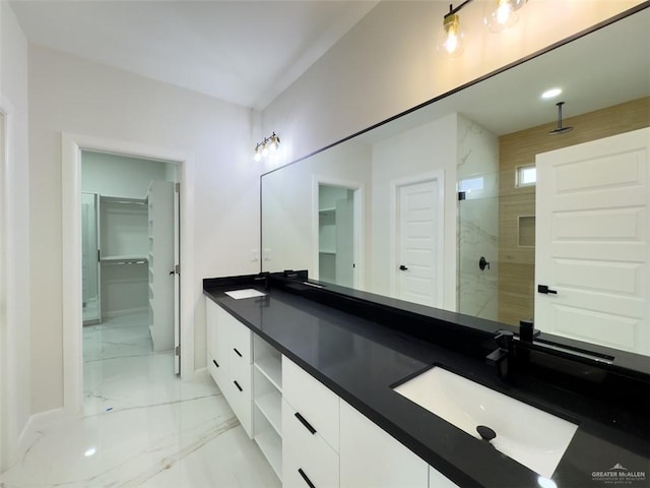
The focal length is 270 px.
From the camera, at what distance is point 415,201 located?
1409mm

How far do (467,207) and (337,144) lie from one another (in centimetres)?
101

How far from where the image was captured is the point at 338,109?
1830 millimetres

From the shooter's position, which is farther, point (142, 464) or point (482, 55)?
point (142, 464)

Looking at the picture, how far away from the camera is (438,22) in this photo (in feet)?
3.98

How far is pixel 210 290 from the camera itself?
2512 millimetres

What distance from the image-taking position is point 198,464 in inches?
62.0

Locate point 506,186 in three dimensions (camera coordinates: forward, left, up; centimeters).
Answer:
(105, -71, 23)

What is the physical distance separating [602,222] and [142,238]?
554 cm

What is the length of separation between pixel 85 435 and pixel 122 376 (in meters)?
0.79

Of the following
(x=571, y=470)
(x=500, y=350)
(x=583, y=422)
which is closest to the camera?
(x=571, y=470)

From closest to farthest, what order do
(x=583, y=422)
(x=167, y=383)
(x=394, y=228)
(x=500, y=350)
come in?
(x=583, y=422), (x=500, y=350), (x=394, y=228), (x=167, y=383)

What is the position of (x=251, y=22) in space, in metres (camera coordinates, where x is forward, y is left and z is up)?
(1.66, 0.46, 1.37)

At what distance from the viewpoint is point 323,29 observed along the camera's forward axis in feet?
5.65

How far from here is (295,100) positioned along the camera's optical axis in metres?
2.27

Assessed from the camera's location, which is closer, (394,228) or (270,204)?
(394,228)

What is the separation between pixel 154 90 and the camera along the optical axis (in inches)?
89.7

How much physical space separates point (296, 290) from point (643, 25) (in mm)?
2150

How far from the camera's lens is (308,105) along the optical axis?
6.97 ft

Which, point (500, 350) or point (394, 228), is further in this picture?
point (394, 228)

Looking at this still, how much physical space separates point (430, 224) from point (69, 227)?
2.46 m

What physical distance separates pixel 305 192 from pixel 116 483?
2.15m

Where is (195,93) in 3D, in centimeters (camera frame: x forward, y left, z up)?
(246, 119, 138)
